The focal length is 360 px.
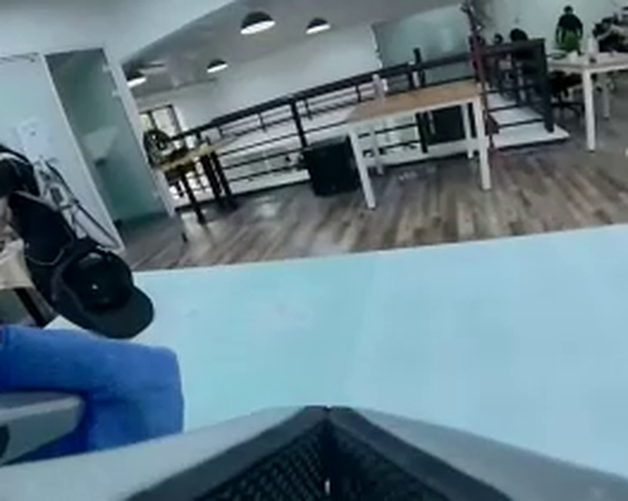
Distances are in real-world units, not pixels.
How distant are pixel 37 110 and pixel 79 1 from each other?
149.3 cm

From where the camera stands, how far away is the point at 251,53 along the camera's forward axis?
490.9cm

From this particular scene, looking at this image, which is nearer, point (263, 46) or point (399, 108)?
point (399, 108)

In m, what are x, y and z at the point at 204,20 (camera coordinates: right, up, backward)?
(-1.247, 2.538, -3.465)

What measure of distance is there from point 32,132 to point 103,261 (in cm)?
327.3

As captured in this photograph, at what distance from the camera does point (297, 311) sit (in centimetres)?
56.3

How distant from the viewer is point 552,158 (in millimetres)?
2652

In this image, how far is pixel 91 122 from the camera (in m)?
4.06

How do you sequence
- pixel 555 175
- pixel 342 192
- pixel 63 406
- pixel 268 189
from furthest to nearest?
pixel 268 189
pixel 342 192
pixel 555 175
pixel 63 406

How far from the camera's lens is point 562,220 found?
1.84m

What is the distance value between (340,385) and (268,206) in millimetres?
3343

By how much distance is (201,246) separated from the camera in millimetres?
3156

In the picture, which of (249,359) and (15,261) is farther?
(15,261)

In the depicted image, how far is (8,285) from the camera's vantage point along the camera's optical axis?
1.87 m

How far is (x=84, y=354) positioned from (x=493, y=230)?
2183 millimetres

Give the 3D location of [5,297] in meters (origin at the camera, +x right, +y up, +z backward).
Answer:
(-2.606, -0.423, -2.533)

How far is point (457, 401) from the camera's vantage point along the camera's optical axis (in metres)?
0.34

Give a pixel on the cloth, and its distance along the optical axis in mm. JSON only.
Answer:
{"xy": [77, 387], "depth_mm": 185}
